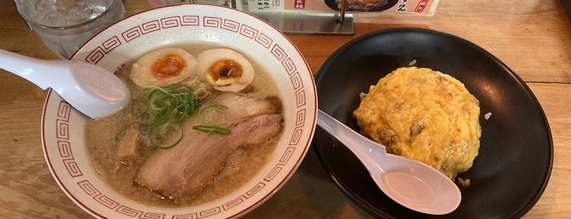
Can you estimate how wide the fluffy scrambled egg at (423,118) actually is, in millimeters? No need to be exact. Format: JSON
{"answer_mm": 99}
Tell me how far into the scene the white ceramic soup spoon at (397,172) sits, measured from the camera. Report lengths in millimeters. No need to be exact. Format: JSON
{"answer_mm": 428}
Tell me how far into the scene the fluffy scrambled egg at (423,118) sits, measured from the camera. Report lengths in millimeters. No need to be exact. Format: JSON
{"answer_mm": 445}
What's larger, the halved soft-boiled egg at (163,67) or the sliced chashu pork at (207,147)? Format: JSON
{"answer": "sliced chashu pork"}
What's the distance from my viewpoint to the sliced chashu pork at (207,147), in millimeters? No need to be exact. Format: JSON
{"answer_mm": 412}
